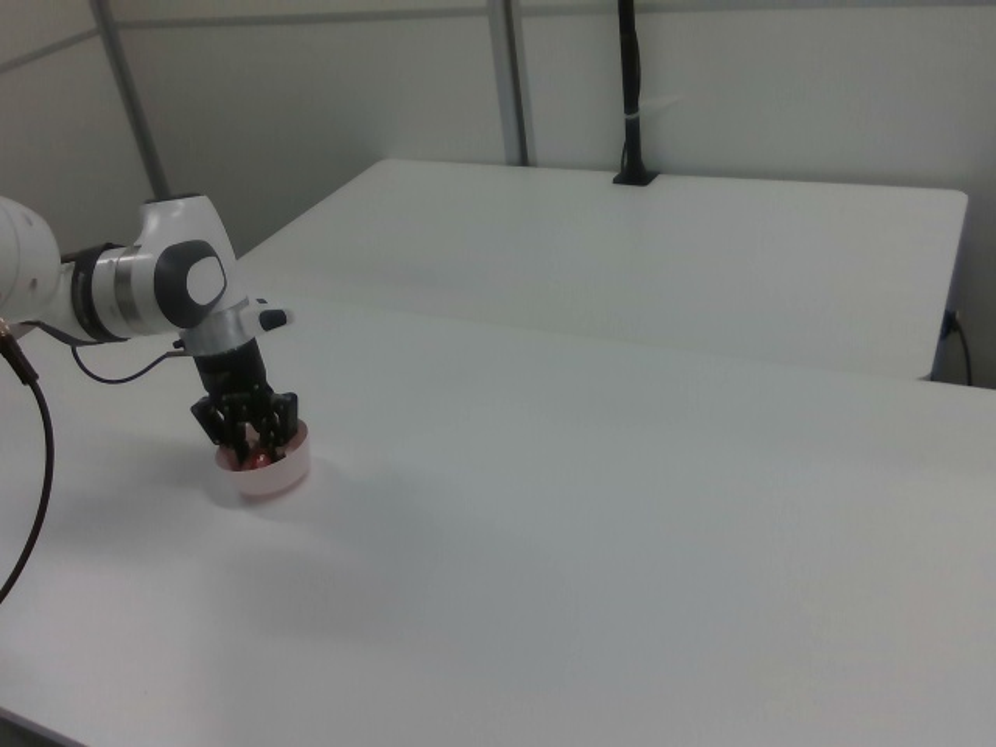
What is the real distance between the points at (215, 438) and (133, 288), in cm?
27.9
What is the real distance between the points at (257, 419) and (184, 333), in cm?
13.7
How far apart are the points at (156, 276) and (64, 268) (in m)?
0.109
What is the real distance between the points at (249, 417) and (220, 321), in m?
0.134
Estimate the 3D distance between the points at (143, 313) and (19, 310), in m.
0.202
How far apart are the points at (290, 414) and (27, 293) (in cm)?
42.4
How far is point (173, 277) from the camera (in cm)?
96.7
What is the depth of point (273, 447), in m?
1.164
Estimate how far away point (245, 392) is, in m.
1.139
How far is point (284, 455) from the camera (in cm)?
117.7
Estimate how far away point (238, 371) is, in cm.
111.0
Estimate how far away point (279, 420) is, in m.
1.142
